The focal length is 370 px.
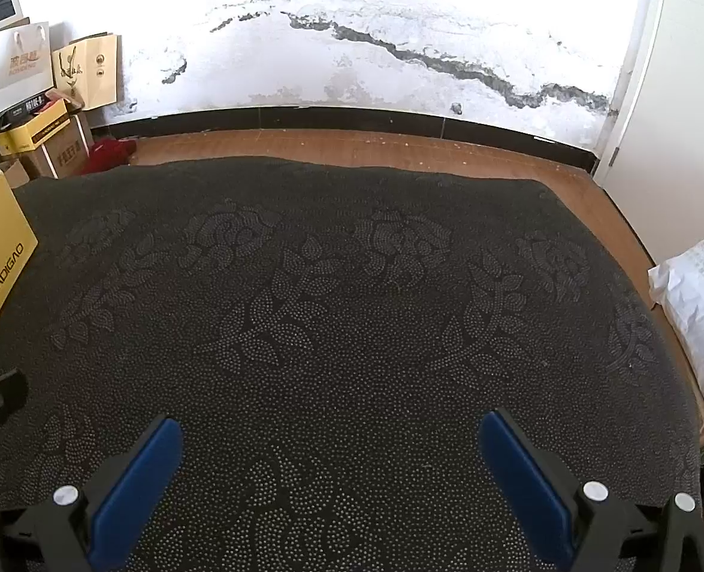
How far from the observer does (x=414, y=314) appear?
278 millimetres

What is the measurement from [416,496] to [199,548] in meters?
0.13

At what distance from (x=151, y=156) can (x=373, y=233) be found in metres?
1.43

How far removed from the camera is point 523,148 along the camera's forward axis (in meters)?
1.50

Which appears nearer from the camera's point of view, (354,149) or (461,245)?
(461,245)

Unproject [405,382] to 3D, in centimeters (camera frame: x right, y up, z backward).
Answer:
(3.6, -6.4, -23.8)

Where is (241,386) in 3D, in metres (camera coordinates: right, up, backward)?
(-0.073, -0.066, -0.228)

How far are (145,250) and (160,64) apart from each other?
145.0 centimetres

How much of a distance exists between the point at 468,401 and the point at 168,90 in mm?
1703

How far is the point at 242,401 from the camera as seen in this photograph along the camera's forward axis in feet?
0.72

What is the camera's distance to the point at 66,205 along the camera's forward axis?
1.210 ft

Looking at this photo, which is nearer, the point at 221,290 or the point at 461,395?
the point at 461,395

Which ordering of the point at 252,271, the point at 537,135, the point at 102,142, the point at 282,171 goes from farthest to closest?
the point at 537,135
the point at 102,142
the point at 282,171
the point at 252,271

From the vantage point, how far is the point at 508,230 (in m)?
0.36

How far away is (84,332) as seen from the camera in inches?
9.62

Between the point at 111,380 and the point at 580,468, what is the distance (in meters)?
0.34

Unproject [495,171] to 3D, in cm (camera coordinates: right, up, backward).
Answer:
(58.6, 47.3, -136.5)

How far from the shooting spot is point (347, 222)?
0.35 metres

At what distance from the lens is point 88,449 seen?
0.598 feet

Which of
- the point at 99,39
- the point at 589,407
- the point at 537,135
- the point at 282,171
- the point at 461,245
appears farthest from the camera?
the point at 537,135

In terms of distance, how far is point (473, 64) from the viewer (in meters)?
1.25

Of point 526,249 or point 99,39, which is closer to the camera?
point 526,249

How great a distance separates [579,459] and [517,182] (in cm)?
35.8
